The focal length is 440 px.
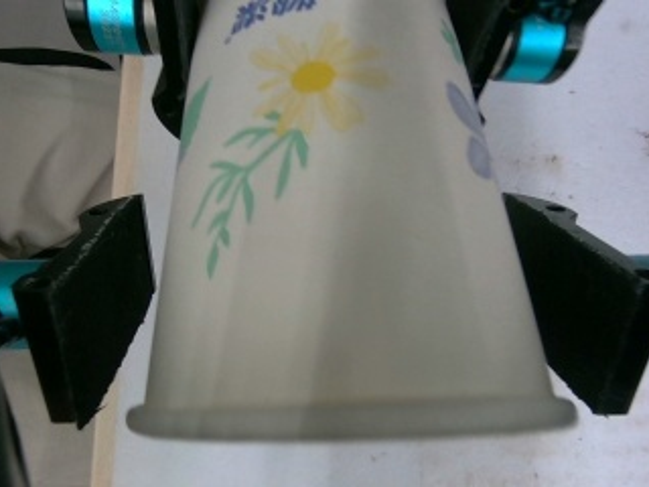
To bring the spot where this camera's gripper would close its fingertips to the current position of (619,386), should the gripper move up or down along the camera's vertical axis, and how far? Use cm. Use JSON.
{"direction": "down", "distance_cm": 1.7}

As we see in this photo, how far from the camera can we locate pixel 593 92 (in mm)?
234

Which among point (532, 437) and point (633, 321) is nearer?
point (633, 321)

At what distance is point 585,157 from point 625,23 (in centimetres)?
7.8

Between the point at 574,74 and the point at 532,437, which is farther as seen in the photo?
the point at 574,74

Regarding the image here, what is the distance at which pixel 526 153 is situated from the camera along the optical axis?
0.227 m

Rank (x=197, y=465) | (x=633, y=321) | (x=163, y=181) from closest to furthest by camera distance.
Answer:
(x=633, y=321) < (x=197, y=465) < (x=163, y=181)

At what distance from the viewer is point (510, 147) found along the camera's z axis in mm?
227

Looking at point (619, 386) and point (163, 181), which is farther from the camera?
point (163, 181)

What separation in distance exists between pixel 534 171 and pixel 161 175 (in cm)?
18.6

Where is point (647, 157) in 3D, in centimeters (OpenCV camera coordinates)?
(15.7, -4.2, 22.8)

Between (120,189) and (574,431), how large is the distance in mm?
243

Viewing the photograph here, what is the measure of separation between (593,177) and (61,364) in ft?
0.787

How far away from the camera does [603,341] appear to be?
77mm

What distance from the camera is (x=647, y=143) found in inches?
9.04

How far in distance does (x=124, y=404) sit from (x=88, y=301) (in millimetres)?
154

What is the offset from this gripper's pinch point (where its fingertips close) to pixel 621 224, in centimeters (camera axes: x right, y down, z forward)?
(14.2, -1.6, 10.9)

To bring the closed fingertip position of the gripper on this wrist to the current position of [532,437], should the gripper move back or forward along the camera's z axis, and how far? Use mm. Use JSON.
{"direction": "forward", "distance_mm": 91}

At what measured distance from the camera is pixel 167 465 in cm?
19.7

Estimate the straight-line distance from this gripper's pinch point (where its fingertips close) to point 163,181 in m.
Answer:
0.139

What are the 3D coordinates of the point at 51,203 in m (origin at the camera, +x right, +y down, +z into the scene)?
(-0.227, -0.033, 0.347)

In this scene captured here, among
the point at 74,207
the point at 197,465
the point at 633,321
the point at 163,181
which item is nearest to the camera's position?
the point at 633,321

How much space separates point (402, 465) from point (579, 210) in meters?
0.146

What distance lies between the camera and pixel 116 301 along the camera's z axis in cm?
8.4

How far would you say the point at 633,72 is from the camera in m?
0.236

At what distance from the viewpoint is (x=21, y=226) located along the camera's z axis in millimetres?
342

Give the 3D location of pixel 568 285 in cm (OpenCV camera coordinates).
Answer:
(4.4, 0.8, 8.5)
